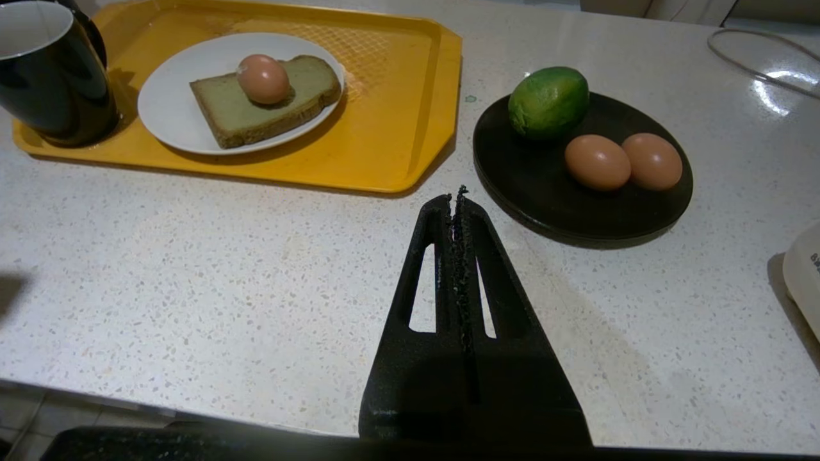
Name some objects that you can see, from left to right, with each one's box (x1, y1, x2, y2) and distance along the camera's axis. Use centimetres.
black mug: [0, 1, 119, 147]; 33.4 cm
yellow tray: [13, 0, 461, 193]; 42.1 cm
white plate: [138, 33, 345, 155]; 40.0 cm
bread slice: [190, 55, 341, 149]; 37.3 cm
brown egg: [236, 54, 290, 104]; 37.2 cm
black round plate: [473, 93, 693, 240]; 36.5 cm
green avocado: [508, 67, 589, 140]; 35.6 cm
brown egg: [565, 134, 631, 191]; 34.0 cm
brown egg: [622, 133, 683, 191]; 34.6 cm

